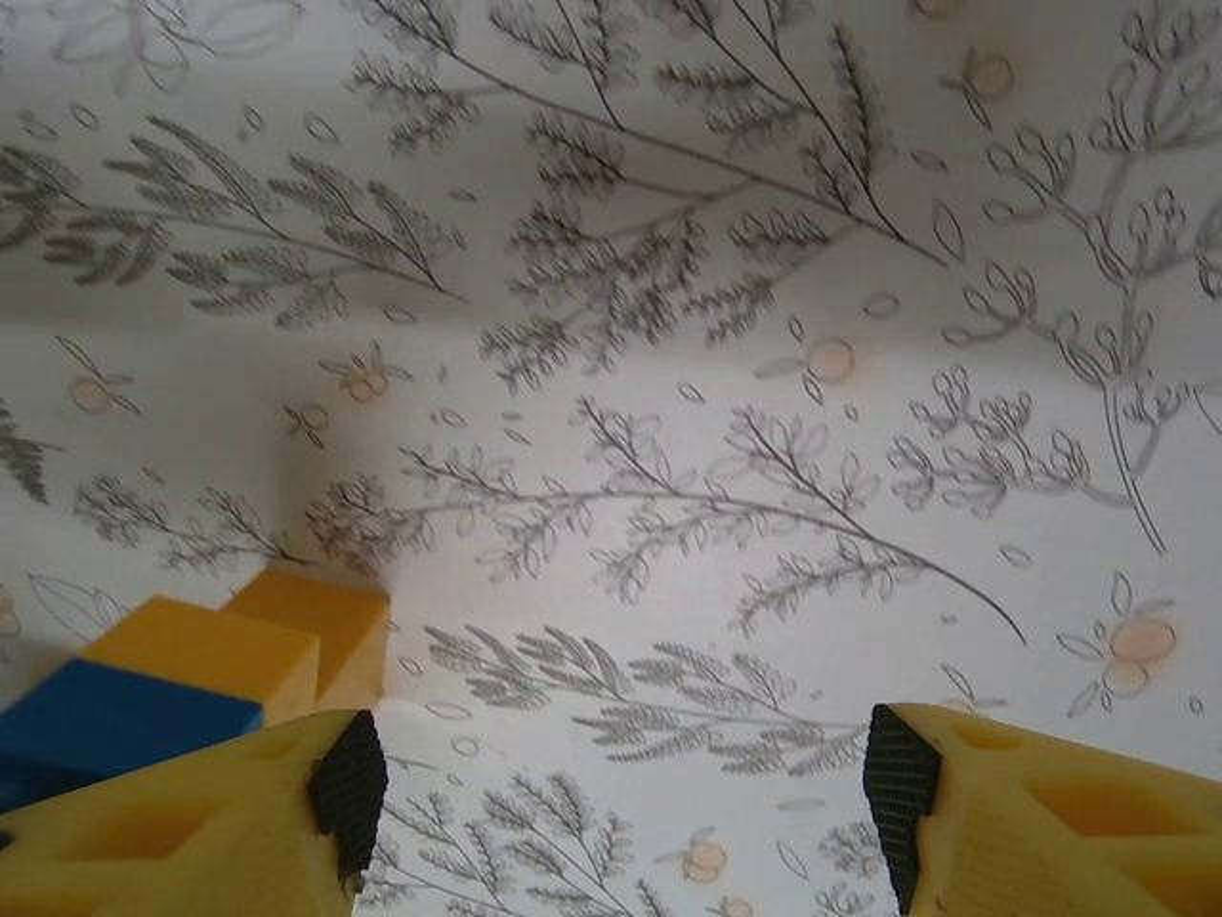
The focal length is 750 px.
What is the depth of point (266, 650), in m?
0.14
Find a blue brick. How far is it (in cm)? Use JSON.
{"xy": [96, 725], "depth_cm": 11.5}
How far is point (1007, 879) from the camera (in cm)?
6.3
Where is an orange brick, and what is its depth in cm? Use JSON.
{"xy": [176, 640], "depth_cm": 13.2}
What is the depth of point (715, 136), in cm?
13.4
